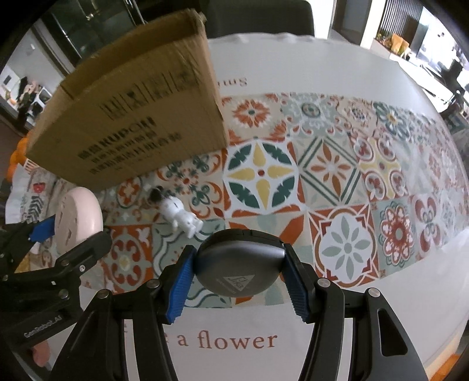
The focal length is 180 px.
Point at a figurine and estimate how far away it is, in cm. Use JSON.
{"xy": [171, 207], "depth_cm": 18.3}
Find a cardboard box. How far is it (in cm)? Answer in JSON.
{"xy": [139, 107], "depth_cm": 12.1}
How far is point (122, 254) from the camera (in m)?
0.199
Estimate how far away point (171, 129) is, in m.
0.160
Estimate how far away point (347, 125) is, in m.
0.220
